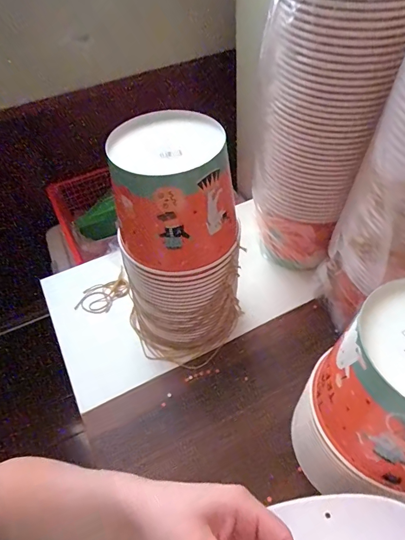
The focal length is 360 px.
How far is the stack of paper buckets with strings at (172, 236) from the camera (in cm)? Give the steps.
Endpoints: (159, 110), (195, 358)
Real size ~ 33.6 cm
Size in pixels = sqrt((195 - 159)**2 + (358 - 110)**2) = 251 px
Depth = focal length * real size / size in pixels = 360 * 33.6 / 251 = 48.2 cm
